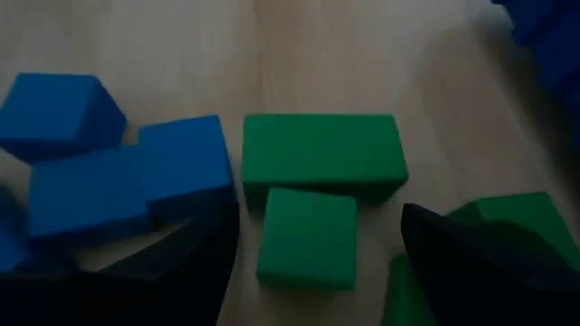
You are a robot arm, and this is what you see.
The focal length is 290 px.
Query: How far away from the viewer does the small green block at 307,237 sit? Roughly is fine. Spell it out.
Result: Nine centimetres.
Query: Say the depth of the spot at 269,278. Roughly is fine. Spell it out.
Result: Nine centimetres.
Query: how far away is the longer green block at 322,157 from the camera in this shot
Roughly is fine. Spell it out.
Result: Eleven centimetres.
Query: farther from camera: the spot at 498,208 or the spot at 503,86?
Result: The spot at 503,86.
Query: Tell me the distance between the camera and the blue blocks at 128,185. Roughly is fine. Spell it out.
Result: Ten centimetres.
